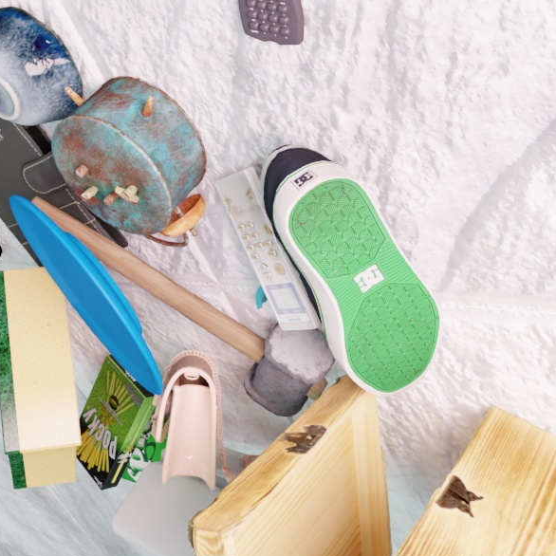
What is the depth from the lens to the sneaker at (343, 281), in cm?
64.3
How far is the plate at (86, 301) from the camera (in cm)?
79.6
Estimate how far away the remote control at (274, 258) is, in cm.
69.0
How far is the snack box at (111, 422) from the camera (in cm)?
105.3
